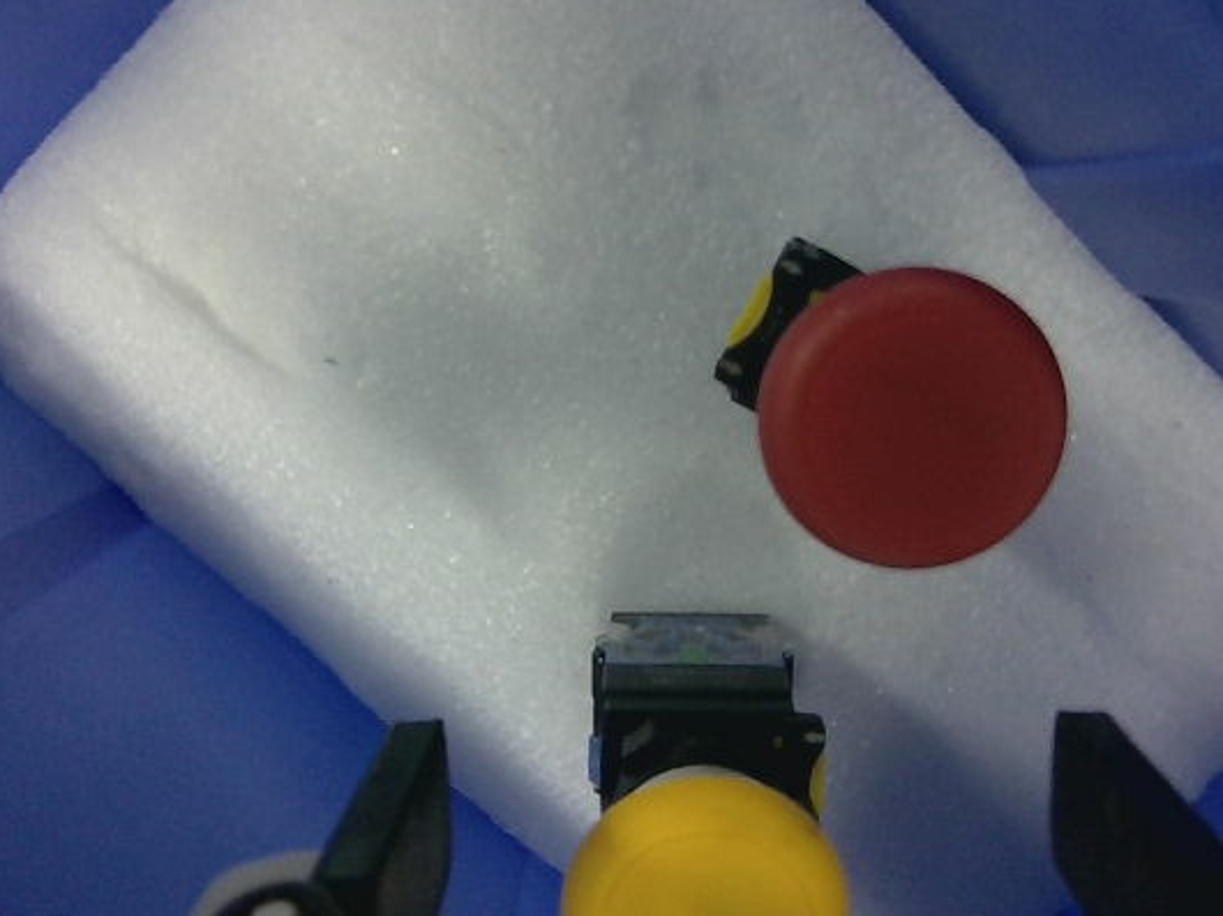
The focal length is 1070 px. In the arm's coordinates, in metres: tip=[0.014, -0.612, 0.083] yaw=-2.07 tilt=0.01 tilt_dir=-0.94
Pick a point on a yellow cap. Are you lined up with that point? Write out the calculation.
Yellow cap: pixel (711, 845)
Spot straight below the gripper: (742, 749)
Offset right in the image: about -0.006 m
Offset up in the image: about -0.002 m
Image right, in the arm's axes = (cos(yaw), sin(yaw)) = (cos(-2.07), sin(-2.07)) = (-0.479, -0.878)
Image up, in the arm's axes = (-sin(yaw), cos(yaw)) = (0.878, -0.479)
Move = offset right * image right + offset up * image up = -0.006 * (-0.479, -0.878) + (-0.002) * (0.878, -0.479) = (0.001, 0.006) m
New position = tip + move = (0.014, -0.612) + (0.001, 0.006) = (0.015, -0.606) m
Distance to move = sqrt(0.001^2 + 0.006^2) = 0.006 m
Lined up (within 0.02 m)? 0.006 < 0.02, so yes
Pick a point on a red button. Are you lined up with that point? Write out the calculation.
Red button: pixel (912, 407)
Spot straight below the gripper: (742, 749)
Offset right in the image: about 0.020 m
Offset up in the image: about 0.055 m
Image right, in the arm's axes = (cos(yaw), sin(yaw)) = (cos(-2.07), sin(-2.07)) = (-0.479, -0.878)
Image up, in the arm's axes = (-sin(yaw), cos(yaw)) = (0.878, -0.479)
Move = offset right * image right + offset up * image up = 0.020 * (-0.479, -0.878) + 0.055 * (0.878, -0.479) = (0.039, -0.044) m
New position = tip + move = (0.014, -0.612) + (0.039, -0.044) = (0.053, -0.656) m
Distance to move = sqrt(0.039^2 + (-0.044)^2) = 0.059 m
Lined up (within 0.02 m)? 0.059 >= 0.02, so no
